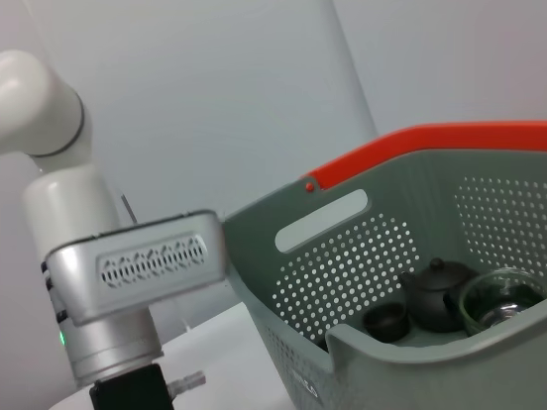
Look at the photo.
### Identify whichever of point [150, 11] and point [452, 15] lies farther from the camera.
point [150, 11]

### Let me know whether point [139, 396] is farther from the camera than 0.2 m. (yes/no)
yes

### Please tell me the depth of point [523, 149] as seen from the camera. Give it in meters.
0.49 m

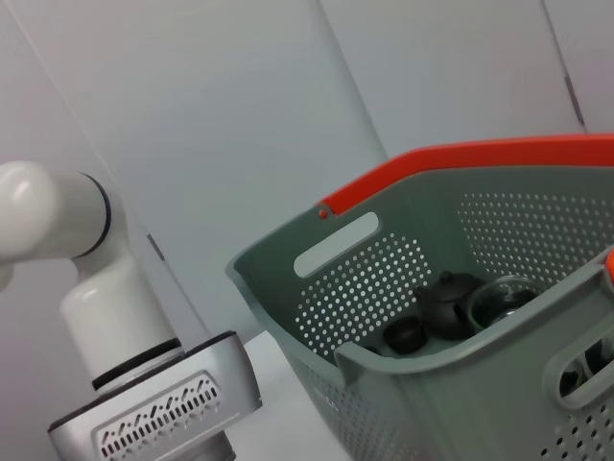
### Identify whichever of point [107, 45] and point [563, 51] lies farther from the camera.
point [107, 45]

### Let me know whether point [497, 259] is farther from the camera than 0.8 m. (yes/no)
no

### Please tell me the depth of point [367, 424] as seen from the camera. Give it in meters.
0.37 m

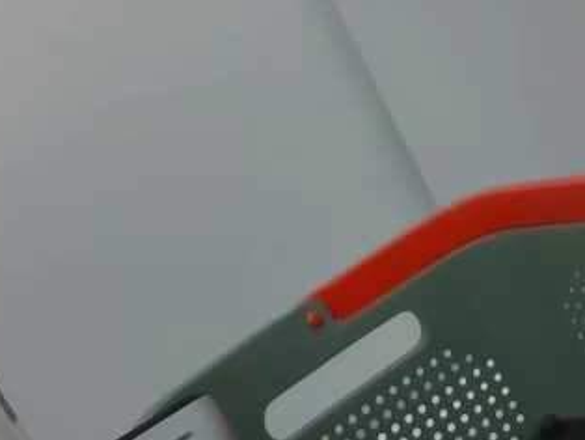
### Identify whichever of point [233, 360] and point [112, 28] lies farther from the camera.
point [112, 28]

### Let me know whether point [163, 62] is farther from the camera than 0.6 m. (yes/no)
yes

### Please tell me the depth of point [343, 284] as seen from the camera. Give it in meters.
0.62 m

